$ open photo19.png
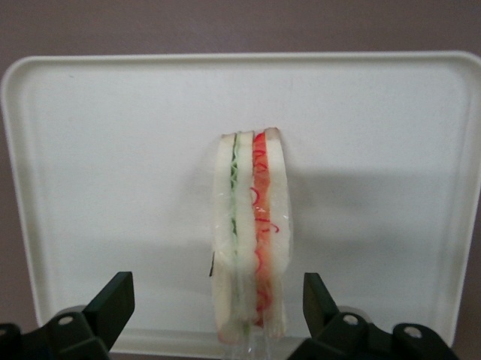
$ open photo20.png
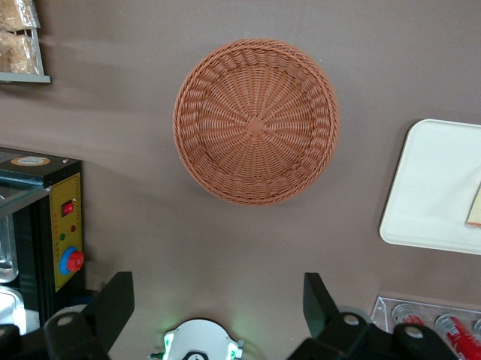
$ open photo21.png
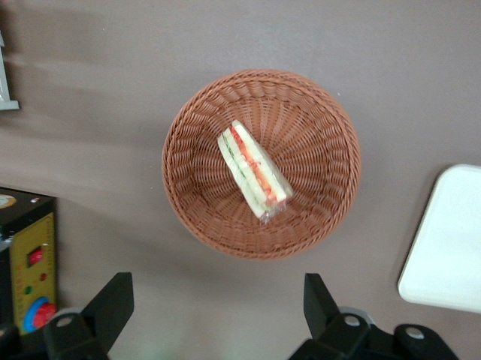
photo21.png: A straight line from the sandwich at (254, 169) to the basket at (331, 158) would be 144 millimetres long.
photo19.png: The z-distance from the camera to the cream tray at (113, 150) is 244 millimetres.
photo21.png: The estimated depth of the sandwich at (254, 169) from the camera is 388 millimetres.
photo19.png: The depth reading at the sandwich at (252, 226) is 177 millimetres.
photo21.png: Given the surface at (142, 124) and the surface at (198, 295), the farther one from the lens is the surface at (198, 295).
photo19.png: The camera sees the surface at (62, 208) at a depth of 258 millimetres.
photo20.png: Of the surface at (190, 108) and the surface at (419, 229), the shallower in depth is the surface at (190, 108).
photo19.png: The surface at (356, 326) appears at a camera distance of 100 millimetres.
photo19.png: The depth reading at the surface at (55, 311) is 279 millimetres.
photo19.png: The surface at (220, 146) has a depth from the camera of 220 millimetres.
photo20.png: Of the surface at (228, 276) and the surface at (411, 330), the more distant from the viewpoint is the surface at (228, 276).
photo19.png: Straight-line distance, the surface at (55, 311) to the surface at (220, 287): 205 millimetres.
